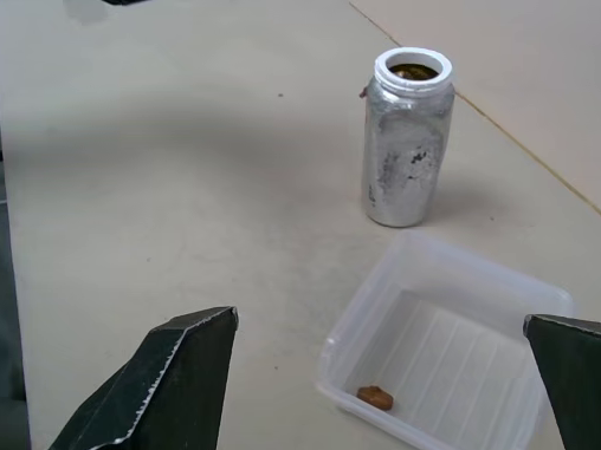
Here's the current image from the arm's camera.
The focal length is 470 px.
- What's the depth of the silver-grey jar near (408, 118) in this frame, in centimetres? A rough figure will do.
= 27
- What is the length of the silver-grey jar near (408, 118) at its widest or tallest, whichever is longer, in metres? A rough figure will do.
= 0.11
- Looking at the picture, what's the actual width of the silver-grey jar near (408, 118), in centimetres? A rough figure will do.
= 5
